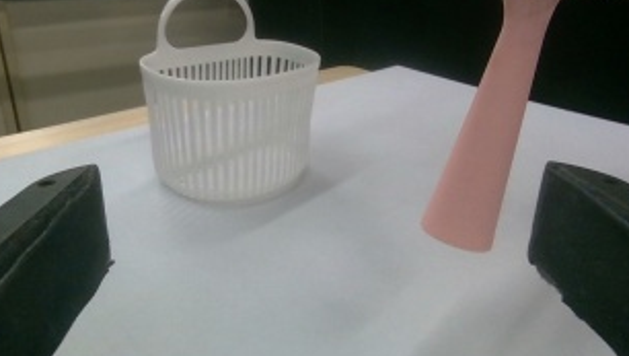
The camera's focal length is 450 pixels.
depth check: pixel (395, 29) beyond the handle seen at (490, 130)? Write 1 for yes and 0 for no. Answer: 1
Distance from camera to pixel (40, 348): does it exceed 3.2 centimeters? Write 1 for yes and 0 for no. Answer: 1
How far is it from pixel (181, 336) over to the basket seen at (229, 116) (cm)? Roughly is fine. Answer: 13 centimeters
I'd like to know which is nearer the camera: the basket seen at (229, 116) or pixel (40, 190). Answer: Pixel (40, 190)
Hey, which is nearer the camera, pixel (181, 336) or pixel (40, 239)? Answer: Pixel (40, 239)
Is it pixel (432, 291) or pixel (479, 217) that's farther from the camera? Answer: Pixel (432, 291)
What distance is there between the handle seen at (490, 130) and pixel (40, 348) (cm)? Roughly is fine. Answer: 17 centimeters
